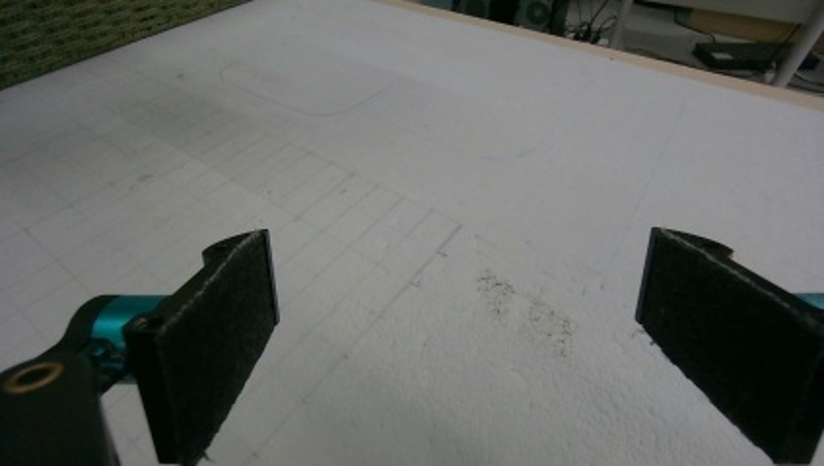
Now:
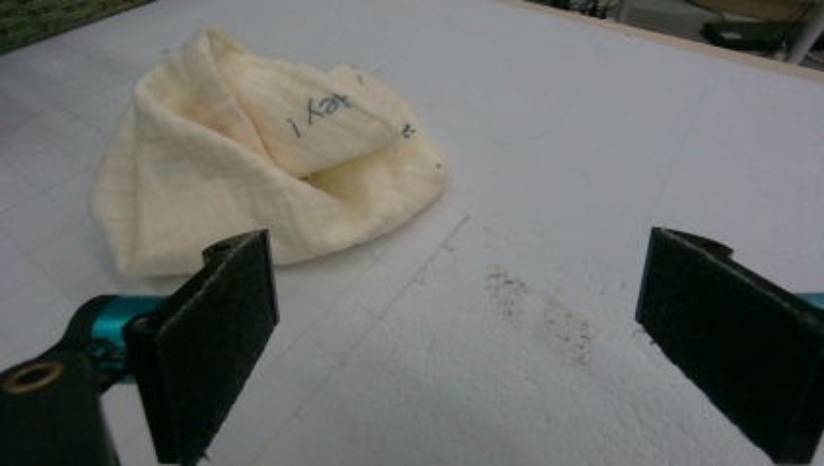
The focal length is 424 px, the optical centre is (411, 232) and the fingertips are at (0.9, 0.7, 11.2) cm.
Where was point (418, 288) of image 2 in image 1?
[415, 290]
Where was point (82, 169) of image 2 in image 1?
[106, 185]
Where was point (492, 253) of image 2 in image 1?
[483, 258]
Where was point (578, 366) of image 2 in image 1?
[559, 358]
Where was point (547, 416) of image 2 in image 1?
[530, 402]
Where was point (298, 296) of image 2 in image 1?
[303, 297]
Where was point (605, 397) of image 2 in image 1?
[583, 385]
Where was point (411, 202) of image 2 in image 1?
[407, 213]
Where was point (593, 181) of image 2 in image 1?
[577, 193]
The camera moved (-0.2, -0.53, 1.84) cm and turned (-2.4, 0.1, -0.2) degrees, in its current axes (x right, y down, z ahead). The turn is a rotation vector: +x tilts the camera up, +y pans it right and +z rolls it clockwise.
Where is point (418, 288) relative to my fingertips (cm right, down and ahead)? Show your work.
Same point in image 1: (415, 290)
Lens distortion: small
Corrected for the turn = (415, 290) rotated by (2.4, -0.1, 0.2) degrees = (414, 272)
Shift in y = 272 - 288 = -16 px
Pixels from centre = 272 - 232 = 40 px
Depth = (focal length * move down - pixels from centre * move ahead) / shift = (424 * (-0.53) - 40 * 1.84) / (-16) = (-224.72 - 73.6) / (-16) = -298.32 / (-16) = 18.6 cm
Right of the camera = (x - centre x) * depth / focal length = (418 - 411) * 18.6 / 424 = 0.3 cm
Down from the camera = (y - centre y) * depth / focal length = (288 - 232) * 18.6 / 424 = 2.5 cm
Offset = (right, down, depth) - fingertips = (0.3, 2.5, 18.6) - (0.9, 0.7, 11.2) = (-0.6, 1.8, 7.4) cm
Between the fingers? no
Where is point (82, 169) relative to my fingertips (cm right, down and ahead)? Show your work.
Same point in image 1: (106, 185)
Lens distortion: small
Corrected for the turn = (106, 185) rotated by (2.4, -0.1, 0.2) degrees = (103, 166)
Shift in x = 103 - 82 = 21 px
Pixels from centre = 103 - 411 = -308 px
Depth = (focal length * move right - pixels from centre * move ahead) / shift = (424 * (-0.2) - (-308) * 1.84) / 21 = (-84.8 - (-566.72)) / 21 = 481.92 / 21 = 22.9 cm
Right of the camera: about -18.0 cm
Down from the camera: about -3.4 cm
Offset = (right, down, depth) - fingertips = (-18.0, -3.4, 22.9) - (0.9, 0.7, 11.2) = (-18.9, -4.1, 11.7) cm
Between the fingers? no
